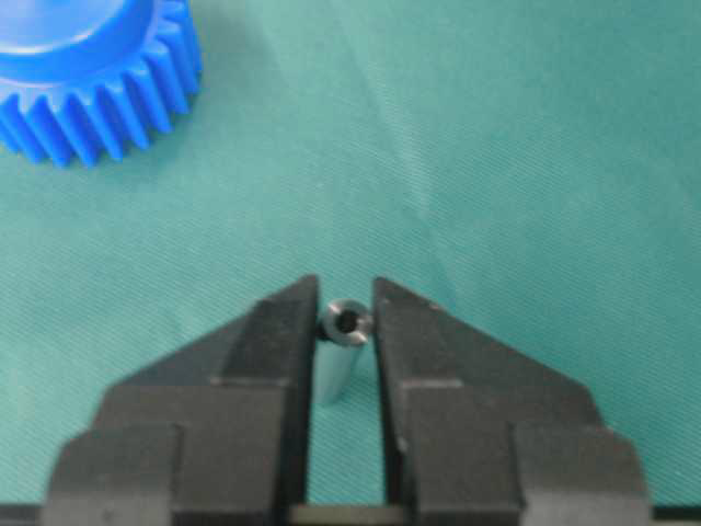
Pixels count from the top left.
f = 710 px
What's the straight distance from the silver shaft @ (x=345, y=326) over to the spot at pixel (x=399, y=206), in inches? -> 3.7 in
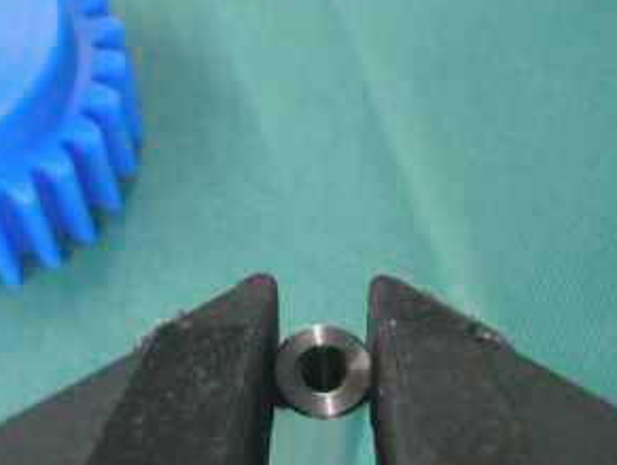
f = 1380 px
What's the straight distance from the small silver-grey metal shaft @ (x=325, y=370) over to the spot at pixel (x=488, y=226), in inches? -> 6.4 in
